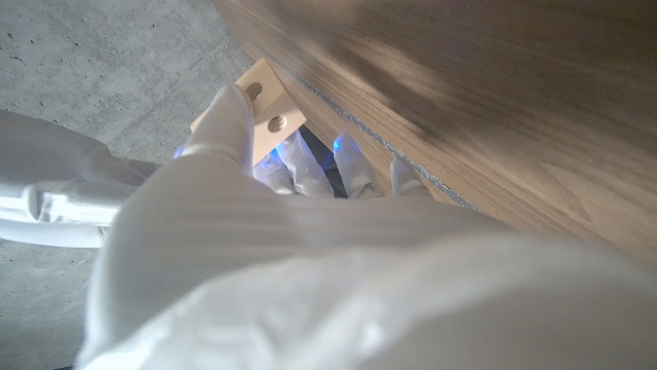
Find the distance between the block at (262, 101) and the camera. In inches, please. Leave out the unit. 5.2
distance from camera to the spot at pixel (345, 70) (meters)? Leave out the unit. 0.241
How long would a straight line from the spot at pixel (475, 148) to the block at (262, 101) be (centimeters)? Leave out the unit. 14.6
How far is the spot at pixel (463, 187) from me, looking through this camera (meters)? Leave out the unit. 0.206
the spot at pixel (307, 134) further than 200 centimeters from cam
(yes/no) no
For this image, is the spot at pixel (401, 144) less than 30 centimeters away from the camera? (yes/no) yes
